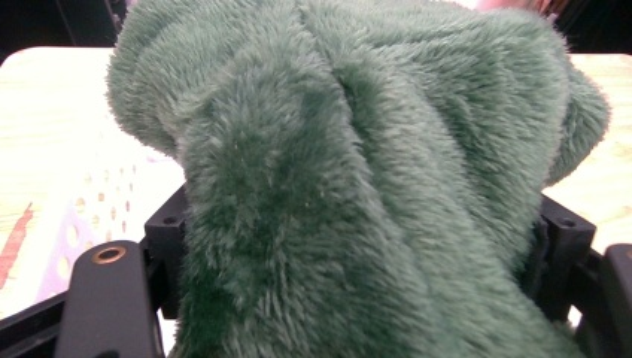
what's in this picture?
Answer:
a fluffy green piece of fabric or plush sits between the black jaws of a gripper, over a light surface.
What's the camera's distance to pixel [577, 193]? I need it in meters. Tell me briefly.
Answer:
Around 0.294 m.
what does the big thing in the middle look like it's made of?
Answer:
it looks like a soft, fluffy plush fabric.
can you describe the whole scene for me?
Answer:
a fuzzy dark green item fills most of the view, with black gripper parts on either side of it. behind it there's a bright, pale wood-looking surface, with something whitish with spots or holes on the left. the very top of the background is mostly dark.
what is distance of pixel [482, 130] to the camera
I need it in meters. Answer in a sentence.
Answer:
It's roughly 0.064 m from the lens.
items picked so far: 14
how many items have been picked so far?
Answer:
14 items have been picked so far.
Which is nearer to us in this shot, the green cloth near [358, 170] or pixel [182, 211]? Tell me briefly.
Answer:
Looks like the green cloth near [358, 170].
